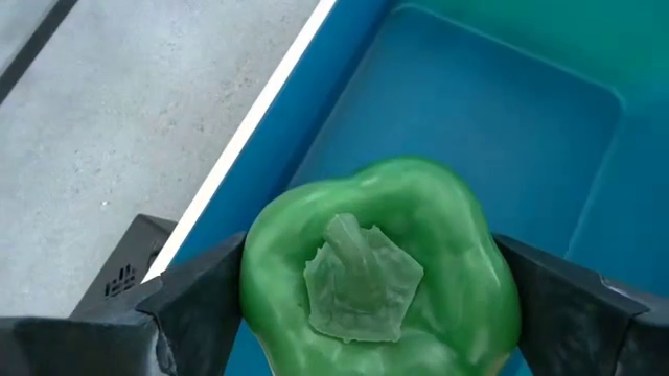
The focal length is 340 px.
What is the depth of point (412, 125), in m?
0.215
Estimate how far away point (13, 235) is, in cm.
110.3
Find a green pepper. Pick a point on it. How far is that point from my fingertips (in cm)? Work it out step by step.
Where the fingertips would meet: at (369, 250), depth ≈ 11.0 cm
Green pepper: at (405, 196), depth ≈ 8.7 cm
Forward = object depth − fingertip depth = 8.7 − 11.0 = -2.3 cm
Right of the fingertips ≈ 0.7 cm
Down from the fingertips ≈ -1.8 cm
Straight-line distance = √(forward² + right² + down²) = √((-2.3)² + 0.7² + (-1.8)²) = 3.0 cm
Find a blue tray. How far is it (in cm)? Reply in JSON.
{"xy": [395, 84], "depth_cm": 22.2}
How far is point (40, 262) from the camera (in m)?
1.078
